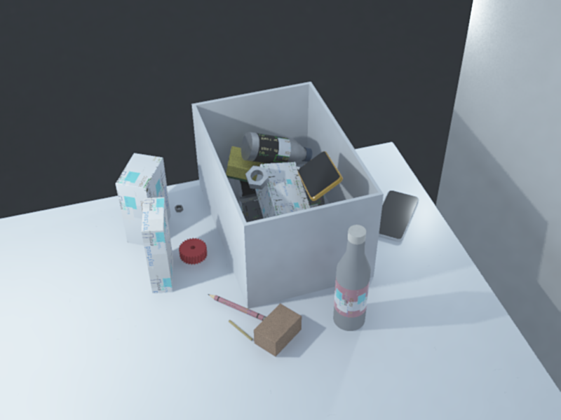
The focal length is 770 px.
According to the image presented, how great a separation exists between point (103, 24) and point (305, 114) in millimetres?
2614

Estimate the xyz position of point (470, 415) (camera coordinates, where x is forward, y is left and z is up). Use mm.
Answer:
(1288, -320, -346)

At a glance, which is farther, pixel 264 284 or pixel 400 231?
pixel 400 231

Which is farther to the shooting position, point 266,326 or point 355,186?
point 355,186

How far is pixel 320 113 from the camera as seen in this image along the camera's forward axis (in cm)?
159.4

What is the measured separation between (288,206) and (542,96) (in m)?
0.533

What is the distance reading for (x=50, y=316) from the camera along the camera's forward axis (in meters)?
1.446

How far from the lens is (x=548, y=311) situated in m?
1.612

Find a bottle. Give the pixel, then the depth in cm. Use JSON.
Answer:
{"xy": [273, 149], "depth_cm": 156.9}

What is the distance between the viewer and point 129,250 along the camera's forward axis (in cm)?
157.1

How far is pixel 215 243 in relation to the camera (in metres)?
1.586

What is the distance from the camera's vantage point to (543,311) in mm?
1629

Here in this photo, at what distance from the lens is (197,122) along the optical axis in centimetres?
155.4

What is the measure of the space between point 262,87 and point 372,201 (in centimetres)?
226.5

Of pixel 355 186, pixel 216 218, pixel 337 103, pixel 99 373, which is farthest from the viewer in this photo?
pixel 337 103

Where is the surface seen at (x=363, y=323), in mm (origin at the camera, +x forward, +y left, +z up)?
(1425, -155, -211)

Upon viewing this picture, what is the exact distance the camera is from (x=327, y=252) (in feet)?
4.673

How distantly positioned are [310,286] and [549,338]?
55.2 centimetres
